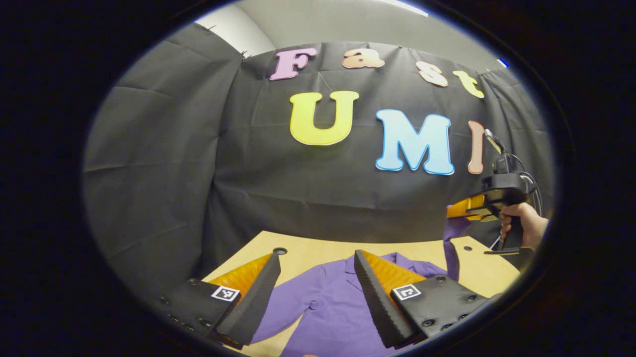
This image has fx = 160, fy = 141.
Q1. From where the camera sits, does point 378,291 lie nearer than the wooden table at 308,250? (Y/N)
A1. Y.

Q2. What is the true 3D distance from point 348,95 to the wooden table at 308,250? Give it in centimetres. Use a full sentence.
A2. The distance separating point 348,95 and the wooden table at 308,250 is roughly 85.2 cm.

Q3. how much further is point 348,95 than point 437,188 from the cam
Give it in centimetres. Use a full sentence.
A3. Relative to the camera, point 348,95 is deeper than point 437,188 by 9.9 cm.

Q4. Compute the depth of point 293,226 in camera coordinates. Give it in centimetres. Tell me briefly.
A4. Point 293,226 lies at roughly 78.1 cm from the camera.

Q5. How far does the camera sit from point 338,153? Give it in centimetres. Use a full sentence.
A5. The estimated depth of point 338,153 from the camera is 71.5 cm.

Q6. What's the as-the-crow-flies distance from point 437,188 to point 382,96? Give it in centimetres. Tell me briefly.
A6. distance from point 437,188 to point 382,96 is roughly 59.4 cm

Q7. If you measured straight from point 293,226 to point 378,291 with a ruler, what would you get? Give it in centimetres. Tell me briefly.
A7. As the crow flies, point 293,226 to point 378,291 is 75.2 cm.

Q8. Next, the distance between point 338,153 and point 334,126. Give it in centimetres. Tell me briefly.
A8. The Euclidean distance from point 338,153 to point 334,126 measures 16.0 cm.

